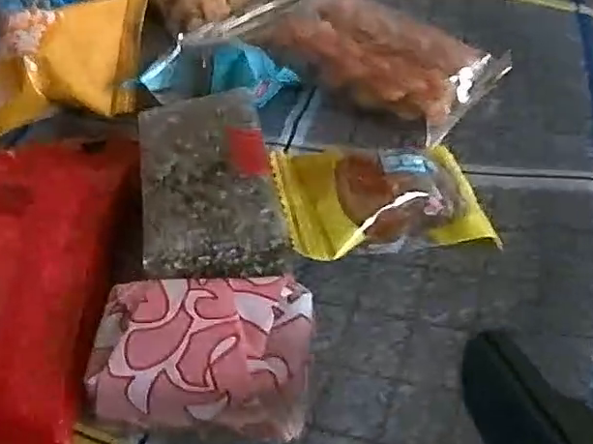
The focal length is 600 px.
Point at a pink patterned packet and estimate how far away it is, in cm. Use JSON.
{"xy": [199, 358], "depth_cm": 12.8}
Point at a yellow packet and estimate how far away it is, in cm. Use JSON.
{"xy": [383, 203], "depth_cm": 15.1}
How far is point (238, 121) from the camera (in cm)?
17.6
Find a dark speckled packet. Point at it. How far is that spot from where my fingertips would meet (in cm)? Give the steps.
Where the fingertips would meet: pixel (221, 321), depth ≈ 12.9 cm
Dark speckled packet: pixel (209, 184), depth ≈ 15.9 cm
Forward = object depth - fingertip depth = 15.9 - 12.9 = 3.0 cm
Right of the fingertips ≈ -0.3 cm
Down from the fingertips ≈ -2.9 cm
Distance = √(forward² + right² + down²) = √(3.0² + (-0.3)² + (-2.9)²) = 4.2 cm
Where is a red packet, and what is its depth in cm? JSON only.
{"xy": [35, 262], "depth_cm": 16.5}
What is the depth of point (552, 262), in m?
0.146
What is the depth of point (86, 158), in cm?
19.5
